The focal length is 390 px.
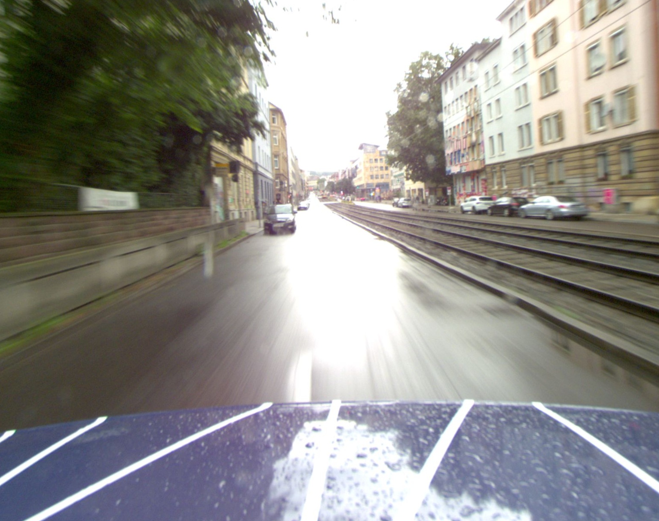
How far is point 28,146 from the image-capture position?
7.68 meters

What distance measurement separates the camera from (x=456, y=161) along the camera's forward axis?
1931 inches

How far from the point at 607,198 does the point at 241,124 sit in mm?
21121

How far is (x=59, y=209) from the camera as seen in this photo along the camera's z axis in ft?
30.1

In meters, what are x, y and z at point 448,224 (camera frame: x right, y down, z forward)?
(5.26, -1.65, 17.09)

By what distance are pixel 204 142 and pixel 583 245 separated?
15428mm

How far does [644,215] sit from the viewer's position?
17985mm

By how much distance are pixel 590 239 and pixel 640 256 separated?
1.74m

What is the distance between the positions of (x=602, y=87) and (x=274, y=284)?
24.3 m

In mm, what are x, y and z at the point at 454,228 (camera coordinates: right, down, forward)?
(4819, -1273, 14902)

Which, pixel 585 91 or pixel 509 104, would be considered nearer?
pixel 585 91

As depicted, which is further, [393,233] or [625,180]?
[625,180]

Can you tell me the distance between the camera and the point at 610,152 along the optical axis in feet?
73.7

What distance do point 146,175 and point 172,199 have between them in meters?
1.84

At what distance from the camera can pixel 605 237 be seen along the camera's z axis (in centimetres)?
1102

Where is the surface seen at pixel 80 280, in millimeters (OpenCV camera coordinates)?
(-3588, 252, 5821)

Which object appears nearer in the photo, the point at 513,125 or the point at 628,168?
the point at 628,168

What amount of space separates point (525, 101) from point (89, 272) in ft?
108

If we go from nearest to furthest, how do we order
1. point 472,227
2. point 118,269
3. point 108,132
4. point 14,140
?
point 118,269 < point 14,140 < point 108,132 < point 472,227

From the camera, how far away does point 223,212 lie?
23.3 meters

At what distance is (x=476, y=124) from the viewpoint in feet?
139

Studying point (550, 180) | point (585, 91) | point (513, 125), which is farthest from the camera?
point (513, 125)

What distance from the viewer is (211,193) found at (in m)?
19.9
